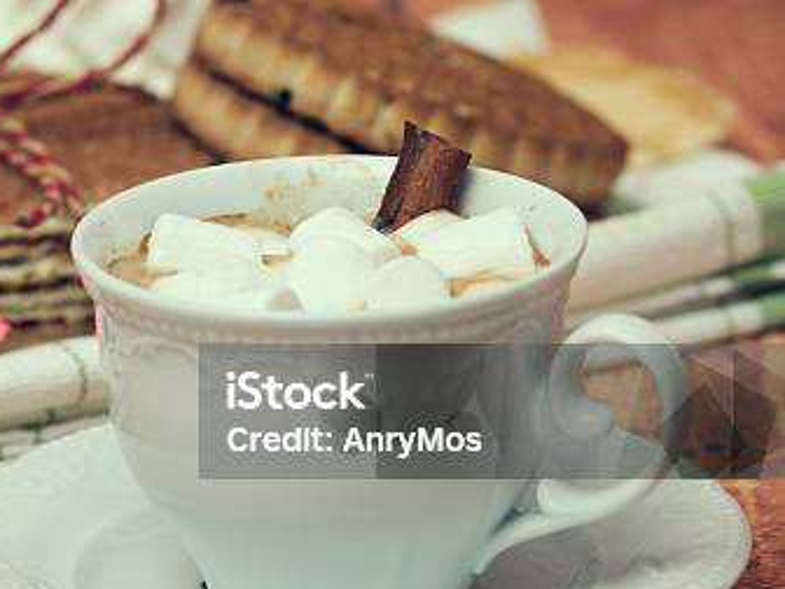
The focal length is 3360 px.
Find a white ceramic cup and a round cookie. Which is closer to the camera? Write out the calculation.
White ceramic cup: pixel (349, 522), depth: about 54.2 cm
Round cookie: pixel (405, 85), depth: about 71.2 cm
Depths: 54.2 < 71.2
Answer: white ceramic cup
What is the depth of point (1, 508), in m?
0.58
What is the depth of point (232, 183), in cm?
58.8
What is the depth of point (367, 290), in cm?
53.7
